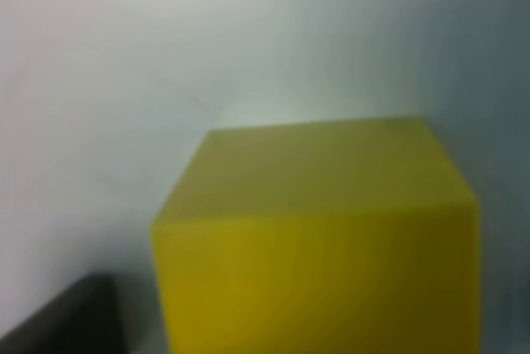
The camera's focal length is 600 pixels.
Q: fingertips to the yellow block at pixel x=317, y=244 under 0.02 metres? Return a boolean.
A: False
